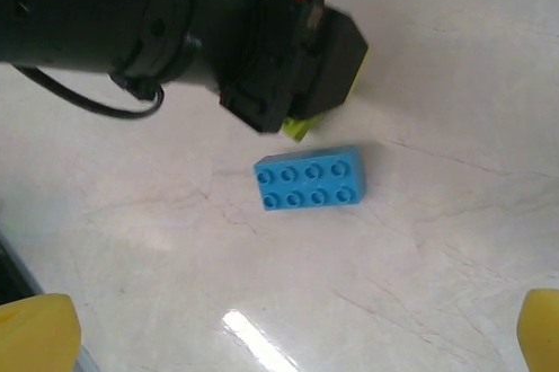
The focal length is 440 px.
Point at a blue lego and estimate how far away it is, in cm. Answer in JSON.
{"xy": [316, 177], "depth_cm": 26.6}
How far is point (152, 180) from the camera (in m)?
0.356
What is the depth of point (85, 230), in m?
0.373
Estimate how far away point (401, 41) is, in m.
0.297
